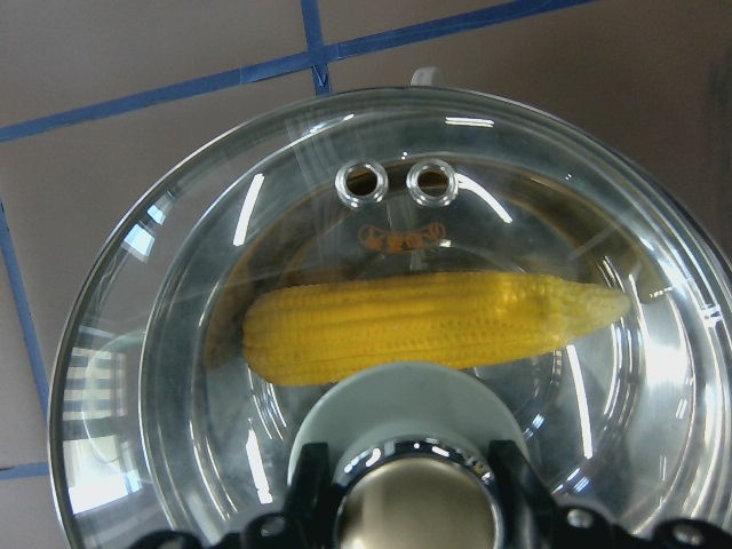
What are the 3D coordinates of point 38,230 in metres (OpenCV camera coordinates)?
(-0.231, -0.028, 0.364)

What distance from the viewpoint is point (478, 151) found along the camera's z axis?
0.203m

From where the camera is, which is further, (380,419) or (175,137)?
(175,137)

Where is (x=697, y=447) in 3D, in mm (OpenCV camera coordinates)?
(124, 68, 201)

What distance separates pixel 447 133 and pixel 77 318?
6.16 inches

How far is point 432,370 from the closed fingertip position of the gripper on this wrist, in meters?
0.031

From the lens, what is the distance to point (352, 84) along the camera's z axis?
0.322m

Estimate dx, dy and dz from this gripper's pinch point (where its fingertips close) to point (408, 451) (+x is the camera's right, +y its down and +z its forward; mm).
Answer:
(-2, -15, -26)

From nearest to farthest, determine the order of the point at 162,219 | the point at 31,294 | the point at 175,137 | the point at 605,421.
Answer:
the point at 162,219, the point at 605,421, the point at 175,137, the point at 31,294

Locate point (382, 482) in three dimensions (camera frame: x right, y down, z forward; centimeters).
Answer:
(0.2, 5.2, 12.9)

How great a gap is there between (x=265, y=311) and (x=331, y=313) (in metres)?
0.029

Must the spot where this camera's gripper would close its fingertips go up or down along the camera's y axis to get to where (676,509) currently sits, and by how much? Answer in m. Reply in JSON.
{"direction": "down", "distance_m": 0.033}

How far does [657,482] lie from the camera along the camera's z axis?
0.703 ft

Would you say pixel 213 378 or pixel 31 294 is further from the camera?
pixel 31 294

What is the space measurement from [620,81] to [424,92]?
168 millimetres

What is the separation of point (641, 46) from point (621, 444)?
0.217m

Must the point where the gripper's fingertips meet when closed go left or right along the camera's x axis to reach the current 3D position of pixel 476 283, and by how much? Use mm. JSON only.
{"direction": "right", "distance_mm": 35}

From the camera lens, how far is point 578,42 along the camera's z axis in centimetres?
30.1

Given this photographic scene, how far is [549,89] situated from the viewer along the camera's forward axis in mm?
306

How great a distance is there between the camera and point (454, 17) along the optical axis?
30.8cm

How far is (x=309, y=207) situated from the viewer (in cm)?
22.0

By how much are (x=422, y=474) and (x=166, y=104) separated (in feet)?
0.982

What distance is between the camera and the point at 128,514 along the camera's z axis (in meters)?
0.210

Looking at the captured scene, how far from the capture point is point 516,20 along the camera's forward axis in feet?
0.996

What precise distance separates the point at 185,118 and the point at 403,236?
7.34 inches

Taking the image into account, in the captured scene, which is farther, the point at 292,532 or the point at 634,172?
the point at 634,172

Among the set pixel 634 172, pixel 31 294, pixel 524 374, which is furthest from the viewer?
pixel 31 294
